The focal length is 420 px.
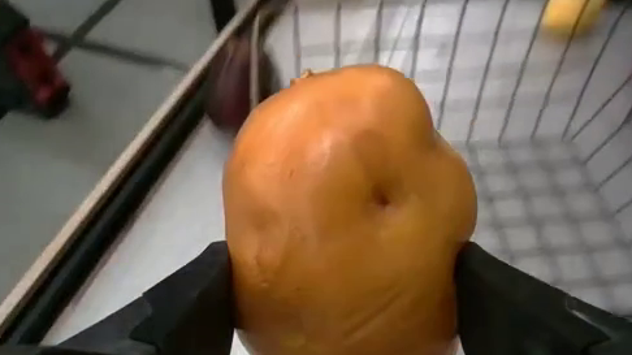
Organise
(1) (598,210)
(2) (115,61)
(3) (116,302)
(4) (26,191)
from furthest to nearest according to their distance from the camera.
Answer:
1. (2) (115,61)
2. (4) (26,191)
3. (1) (598,210)
4. (3) (116,302)

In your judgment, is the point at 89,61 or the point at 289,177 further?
the point at 89,61

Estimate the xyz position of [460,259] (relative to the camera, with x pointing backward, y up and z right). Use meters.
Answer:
(-0.097, -0.019, 0.033)

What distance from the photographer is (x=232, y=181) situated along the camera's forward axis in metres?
0.09

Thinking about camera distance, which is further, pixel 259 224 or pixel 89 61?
pixel 89 61

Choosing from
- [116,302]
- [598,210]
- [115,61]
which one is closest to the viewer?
[116,302]

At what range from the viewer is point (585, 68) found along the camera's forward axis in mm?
420

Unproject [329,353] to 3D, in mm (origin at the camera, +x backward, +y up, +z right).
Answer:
(-87, -37, 3)

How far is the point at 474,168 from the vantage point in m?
0.35

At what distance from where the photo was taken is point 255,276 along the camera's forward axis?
8.7 centimetres

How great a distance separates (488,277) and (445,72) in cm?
37.0

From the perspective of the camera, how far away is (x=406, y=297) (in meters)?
0.09

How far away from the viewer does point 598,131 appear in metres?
0.37

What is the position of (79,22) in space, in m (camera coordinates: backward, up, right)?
(-1.841, 0.683, -1.044)

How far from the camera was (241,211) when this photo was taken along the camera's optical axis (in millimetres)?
90

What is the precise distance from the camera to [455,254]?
0.10 meters

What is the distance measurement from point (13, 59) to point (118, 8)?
0.73 metres

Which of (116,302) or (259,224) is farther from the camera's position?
(116,302)

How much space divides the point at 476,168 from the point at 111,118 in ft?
4.81

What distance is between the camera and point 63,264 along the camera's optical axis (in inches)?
11.53

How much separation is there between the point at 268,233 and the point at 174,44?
183.9 centimetres
